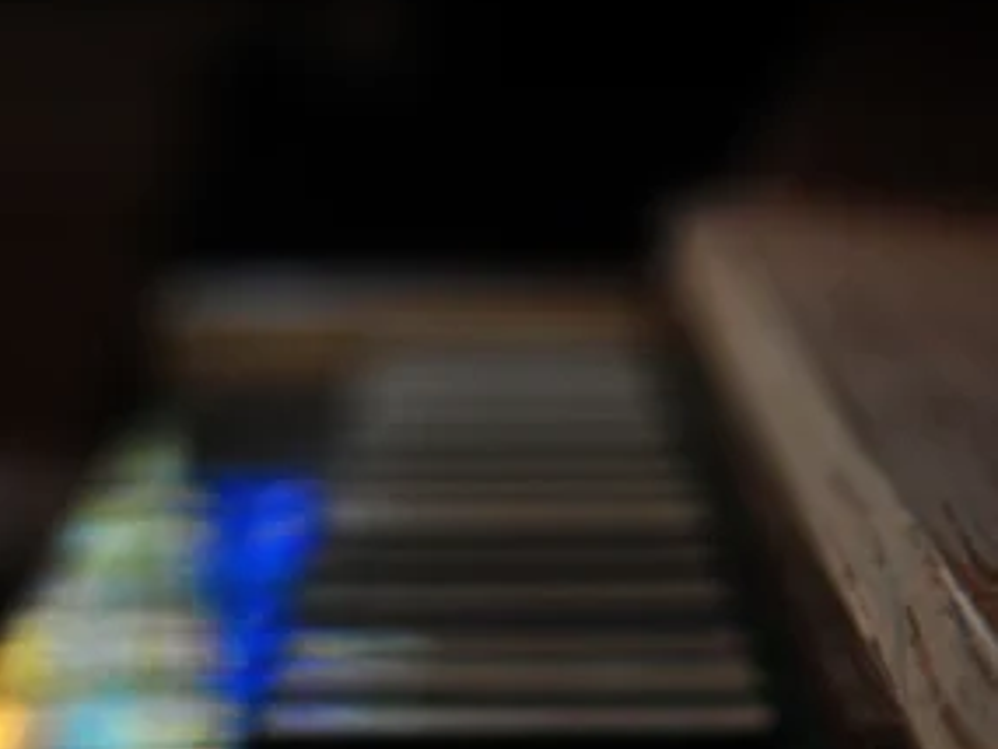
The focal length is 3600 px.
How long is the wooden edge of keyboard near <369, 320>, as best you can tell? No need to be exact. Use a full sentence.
In the real world, the longest dimension of the wooden edge of keyboard near <369, 320> is about 13 centimeters.
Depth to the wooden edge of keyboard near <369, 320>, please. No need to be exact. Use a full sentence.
Looking through the camera, the wooden edge of keyboard near <369, 320> is about 97 centimeters away.
